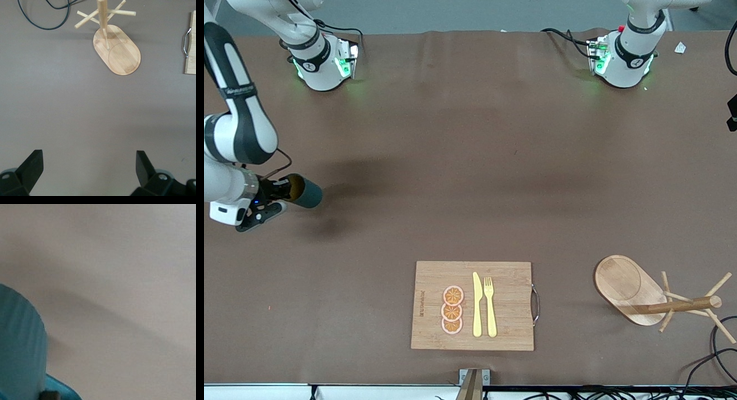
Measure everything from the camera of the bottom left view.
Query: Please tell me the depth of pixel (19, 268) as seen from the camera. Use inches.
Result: 9.7 inches
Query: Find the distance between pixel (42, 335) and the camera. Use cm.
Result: 18.9 centimetres
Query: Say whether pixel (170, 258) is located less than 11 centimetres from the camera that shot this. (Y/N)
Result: N
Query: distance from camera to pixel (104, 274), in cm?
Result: 24.5 centimetres
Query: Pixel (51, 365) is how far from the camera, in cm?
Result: 27.4 centimetres
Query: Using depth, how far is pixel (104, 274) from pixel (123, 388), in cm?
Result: 8.9 centimetres
